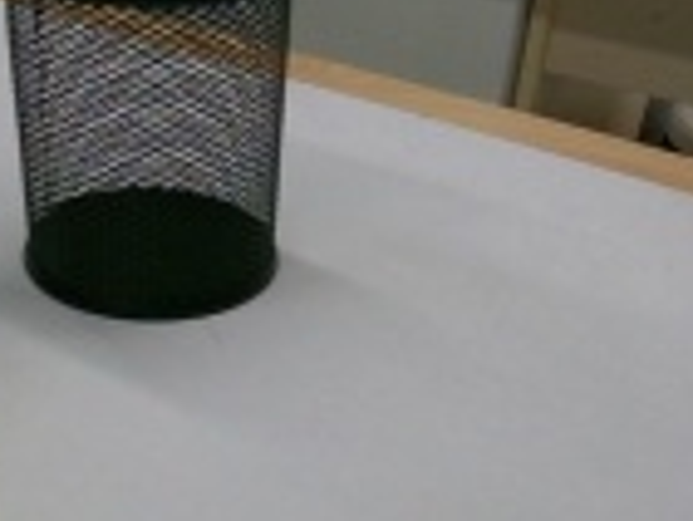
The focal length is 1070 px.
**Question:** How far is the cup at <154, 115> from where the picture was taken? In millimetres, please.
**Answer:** Depth: 285 mm.

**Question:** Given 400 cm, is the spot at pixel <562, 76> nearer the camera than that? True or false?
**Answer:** true

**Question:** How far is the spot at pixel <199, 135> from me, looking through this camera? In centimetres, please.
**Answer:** The depth is 29.3 cm.

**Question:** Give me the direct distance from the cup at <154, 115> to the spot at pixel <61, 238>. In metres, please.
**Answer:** Best guess: 0.050 m.

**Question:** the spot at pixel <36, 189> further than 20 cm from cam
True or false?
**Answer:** true

